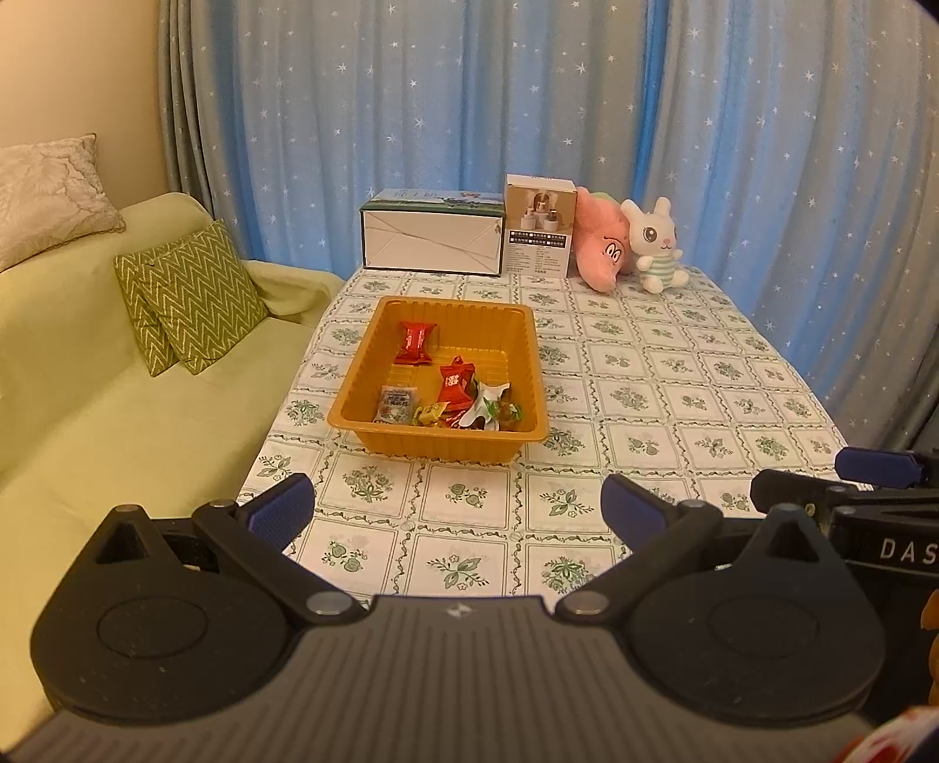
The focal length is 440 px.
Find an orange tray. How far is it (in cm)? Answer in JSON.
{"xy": [493, 335], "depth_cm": 62.1}
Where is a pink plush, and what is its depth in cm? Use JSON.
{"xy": [601, 226], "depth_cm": 80.1}
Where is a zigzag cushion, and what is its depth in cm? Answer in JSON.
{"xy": [200, 292], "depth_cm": 111.0}
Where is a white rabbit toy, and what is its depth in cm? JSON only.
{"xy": [653, 239], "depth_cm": 76.1}
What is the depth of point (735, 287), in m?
1.008
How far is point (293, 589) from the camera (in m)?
0.062
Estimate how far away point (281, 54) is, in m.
1.005
